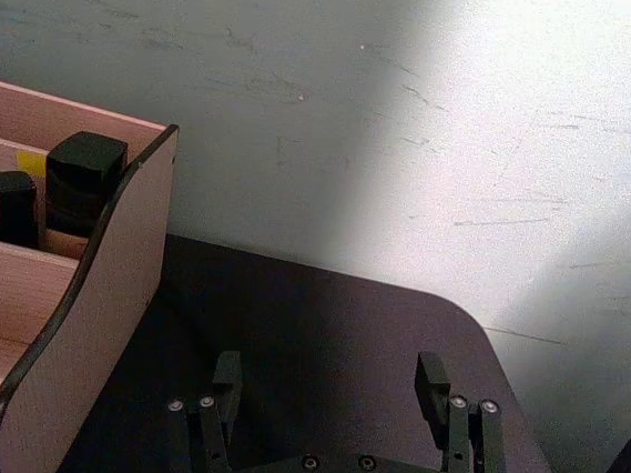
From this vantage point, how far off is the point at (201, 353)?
The range from the camera to the point at (201, 353) is 12.2 inches.
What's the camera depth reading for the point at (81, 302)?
In camera coordinates, the point at (81, 302) has a depth of 7.6 inches.
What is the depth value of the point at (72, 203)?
The z-distance from the camera to the point at (72, 203) is 8.1 inches.
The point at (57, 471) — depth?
Looking through the camera, the point at (57, 471) is about 8.7 inches away.
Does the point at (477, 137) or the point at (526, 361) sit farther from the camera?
Of the point at (477, 137) and the point at (526, 361), the one sitting further away is the point at (526, 361).
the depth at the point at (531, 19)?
The picture puts the point at (531, 19) at a depth of 13.2 inches.
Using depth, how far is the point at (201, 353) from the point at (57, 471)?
Measured in 3D, the distance from the point at (201, 353) to the point at (57, 471) is 4.3 inches.
